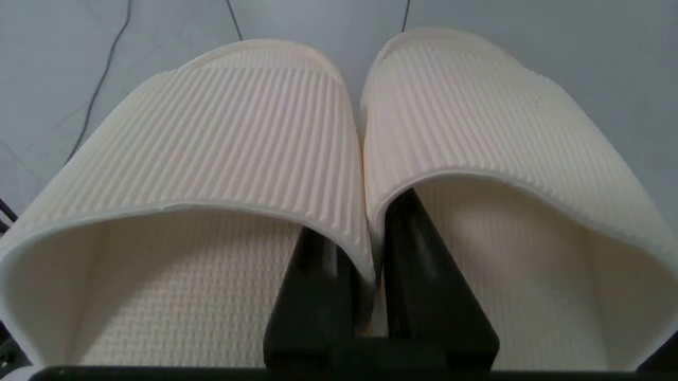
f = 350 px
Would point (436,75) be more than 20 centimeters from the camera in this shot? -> No
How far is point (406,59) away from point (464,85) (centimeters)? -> 2.9 centimeters
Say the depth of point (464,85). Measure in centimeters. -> 12.2 centimeters
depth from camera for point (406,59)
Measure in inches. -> 5.5 inches
